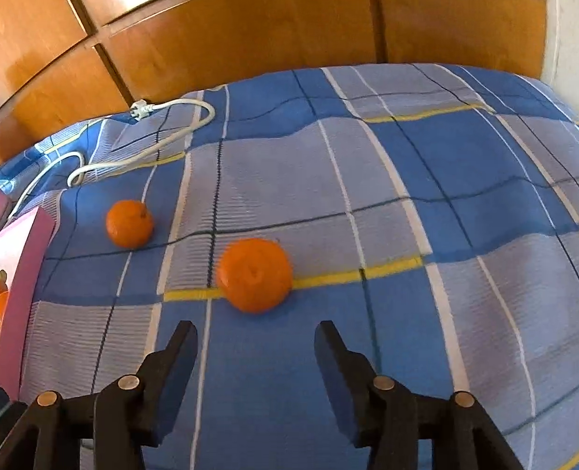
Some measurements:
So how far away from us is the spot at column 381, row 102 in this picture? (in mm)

It's 269 mm away.

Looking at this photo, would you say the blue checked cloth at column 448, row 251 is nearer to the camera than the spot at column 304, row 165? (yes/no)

yes

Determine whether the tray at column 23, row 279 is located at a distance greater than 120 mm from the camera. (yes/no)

yes

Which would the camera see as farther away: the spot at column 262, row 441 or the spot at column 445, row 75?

The more distant is the spot at column 445, row 75.

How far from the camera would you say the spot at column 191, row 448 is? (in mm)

Looks like 109 mm.

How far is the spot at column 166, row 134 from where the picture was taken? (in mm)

Somewhere near 286 mm.

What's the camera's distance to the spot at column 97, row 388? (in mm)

About 133 mm.

